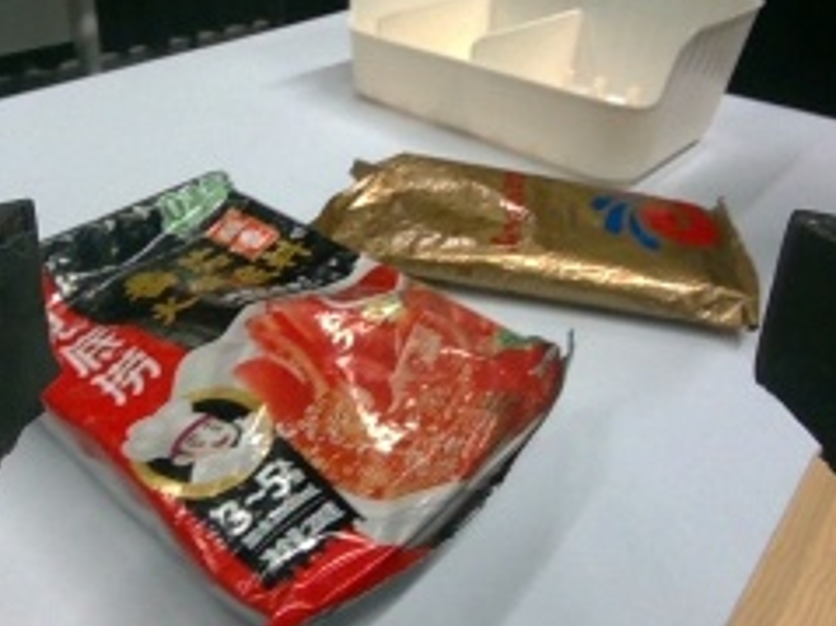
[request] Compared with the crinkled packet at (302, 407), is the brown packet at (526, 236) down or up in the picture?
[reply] Up
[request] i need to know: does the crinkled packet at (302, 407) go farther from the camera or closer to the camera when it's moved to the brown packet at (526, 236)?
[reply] Farther
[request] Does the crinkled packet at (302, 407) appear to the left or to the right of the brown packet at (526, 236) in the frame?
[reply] Left
